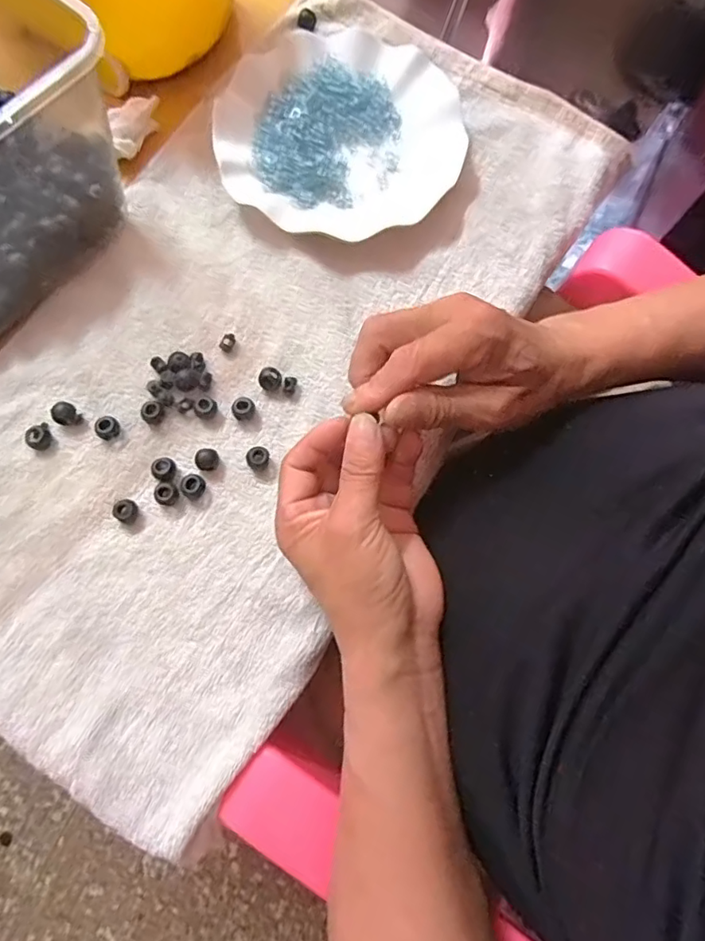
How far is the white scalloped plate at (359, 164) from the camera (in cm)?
42.6
